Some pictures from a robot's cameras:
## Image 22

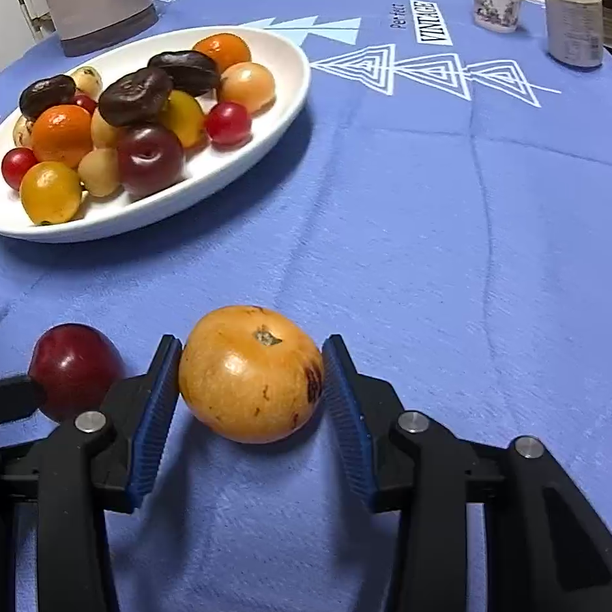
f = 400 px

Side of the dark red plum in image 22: left.
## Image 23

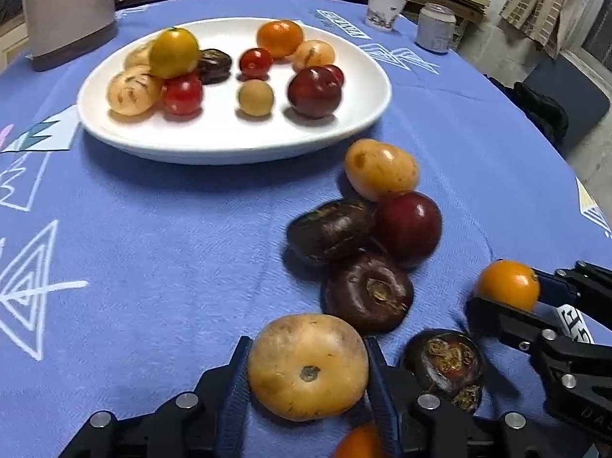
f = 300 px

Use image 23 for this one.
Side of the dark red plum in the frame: right.
